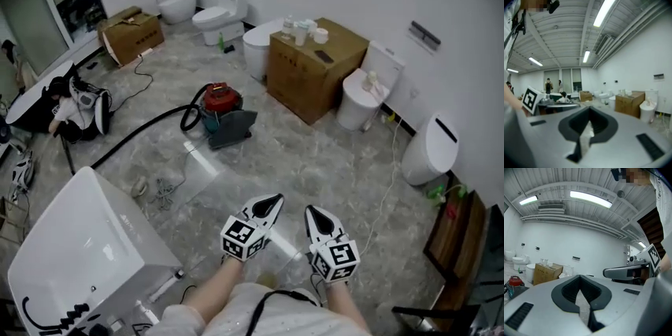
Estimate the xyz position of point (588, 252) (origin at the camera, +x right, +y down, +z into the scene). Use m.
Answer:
(0.022, 0.035, 2.096)

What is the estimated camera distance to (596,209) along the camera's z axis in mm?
1606

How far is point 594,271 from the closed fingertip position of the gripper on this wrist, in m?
2.126

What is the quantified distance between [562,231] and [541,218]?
1589mm

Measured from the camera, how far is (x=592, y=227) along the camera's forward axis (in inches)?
86.74

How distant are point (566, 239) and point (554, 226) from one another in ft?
3.020

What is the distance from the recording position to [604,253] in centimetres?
230.3

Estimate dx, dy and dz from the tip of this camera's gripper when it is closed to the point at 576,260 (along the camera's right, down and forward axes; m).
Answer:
(-0.449, 0.287, 1.813)

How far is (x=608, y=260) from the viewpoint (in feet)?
7.561

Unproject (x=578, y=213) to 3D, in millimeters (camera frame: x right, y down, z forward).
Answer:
(-344, -1739, 1857)

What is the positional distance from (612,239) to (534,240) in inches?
156.74

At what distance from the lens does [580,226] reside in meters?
2.168

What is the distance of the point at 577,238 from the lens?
205.9 cm

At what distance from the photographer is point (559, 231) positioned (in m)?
1.876

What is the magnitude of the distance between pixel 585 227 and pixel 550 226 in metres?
1.696

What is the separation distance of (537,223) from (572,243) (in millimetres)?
2340

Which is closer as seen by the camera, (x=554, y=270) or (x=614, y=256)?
(x=554, y=270)

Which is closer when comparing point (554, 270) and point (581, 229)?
point (554, 270)

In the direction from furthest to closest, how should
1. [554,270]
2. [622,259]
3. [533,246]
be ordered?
[622,259], [533,246], [554,270]

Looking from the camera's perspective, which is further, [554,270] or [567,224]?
[567,224]

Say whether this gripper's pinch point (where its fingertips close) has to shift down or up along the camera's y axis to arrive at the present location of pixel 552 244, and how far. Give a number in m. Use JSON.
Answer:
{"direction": "up", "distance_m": 0.366}

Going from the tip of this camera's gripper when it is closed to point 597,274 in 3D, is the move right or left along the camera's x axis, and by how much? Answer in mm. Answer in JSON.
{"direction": "right", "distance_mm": 439}

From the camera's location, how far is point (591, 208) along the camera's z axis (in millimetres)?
1588

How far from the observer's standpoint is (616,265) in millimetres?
2410

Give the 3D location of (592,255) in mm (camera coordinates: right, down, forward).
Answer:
(190, 133, 2129)

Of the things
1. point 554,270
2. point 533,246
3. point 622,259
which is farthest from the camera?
point 622,259

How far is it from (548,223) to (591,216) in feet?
7.019
